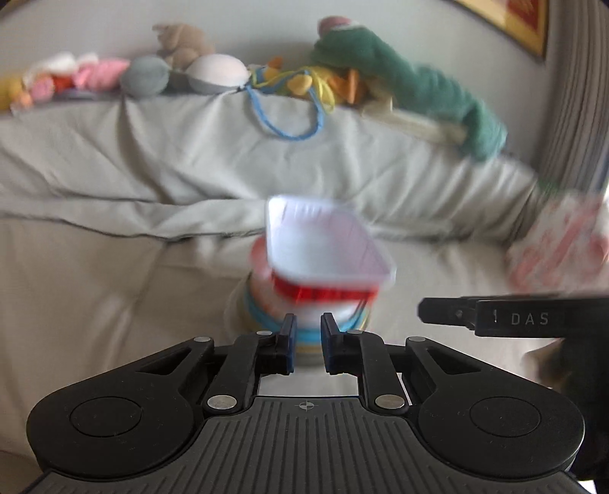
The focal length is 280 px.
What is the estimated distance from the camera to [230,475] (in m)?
0.039

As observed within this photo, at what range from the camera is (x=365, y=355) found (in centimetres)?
8.5

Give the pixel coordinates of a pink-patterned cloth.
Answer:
[555, 247]

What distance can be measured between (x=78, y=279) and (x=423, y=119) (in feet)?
2.634

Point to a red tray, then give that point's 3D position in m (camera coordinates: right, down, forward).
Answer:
(324, 292), at (0.014, 0.034, 0.232)

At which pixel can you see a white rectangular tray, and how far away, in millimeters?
(324, 236), 359 millimeters

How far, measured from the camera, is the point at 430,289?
0.518 metres

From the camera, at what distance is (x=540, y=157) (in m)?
0.923

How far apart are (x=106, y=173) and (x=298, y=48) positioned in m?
0.613

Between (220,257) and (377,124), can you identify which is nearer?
(220,257)

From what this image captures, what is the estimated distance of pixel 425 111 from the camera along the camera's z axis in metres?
0.574

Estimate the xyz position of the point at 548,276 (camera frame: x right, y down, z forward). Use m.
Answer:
(0.614, 0.063, 0.531)

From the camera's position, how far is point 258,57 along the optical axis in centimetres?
64.9

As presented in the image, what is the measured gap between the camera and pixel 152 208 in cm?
58.2

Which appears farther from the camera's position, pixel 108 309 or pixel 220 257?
pixel 220 257

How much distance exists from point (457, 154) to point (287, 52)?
0.548m

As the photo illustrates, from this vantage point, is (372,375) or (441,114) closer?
(372,375)

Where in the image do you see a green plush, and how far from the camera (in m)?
(418, 83), 0.517 m

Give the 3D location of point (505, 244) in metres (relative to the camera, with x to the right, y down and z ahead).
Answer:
(0.654, -0.024, 0.776)

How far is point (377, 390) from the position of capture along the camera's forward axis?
0.215ft

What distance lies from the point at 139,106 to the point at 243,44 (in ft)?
1.118
